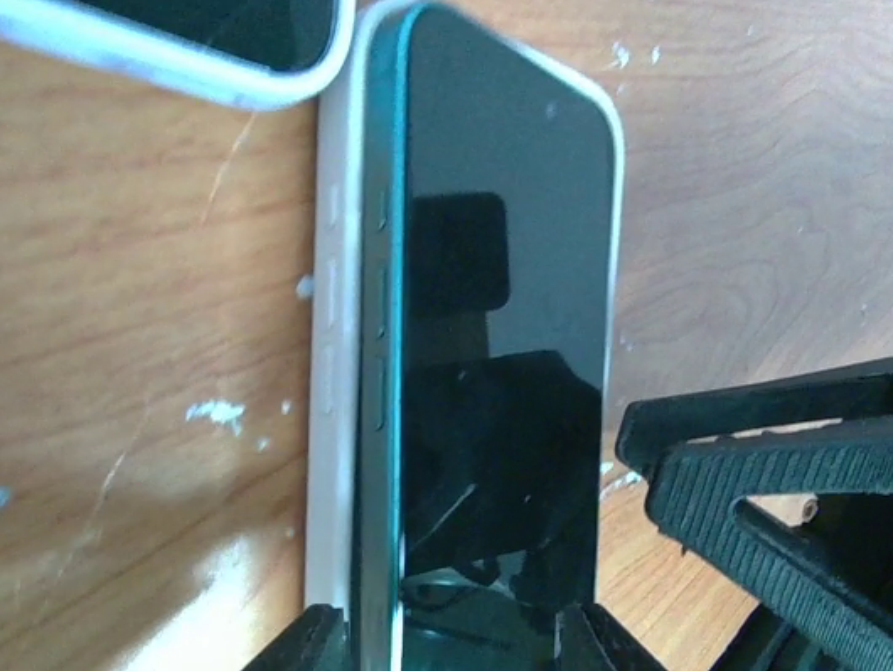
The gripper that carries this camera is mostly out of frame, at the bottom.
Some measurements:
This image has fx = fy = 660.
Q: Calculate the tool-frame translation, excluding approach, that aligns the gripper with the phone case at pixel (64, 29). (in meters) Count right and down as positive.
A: (-0.044, -0.079)
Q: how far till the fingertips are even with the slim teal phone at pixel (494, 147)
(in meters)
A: 0.052
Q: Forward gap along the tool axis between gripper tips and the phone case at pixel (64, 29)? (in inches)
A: 0.4
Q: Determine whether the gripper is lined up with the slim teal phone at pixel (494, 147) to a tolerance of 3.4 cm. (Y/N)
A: N.
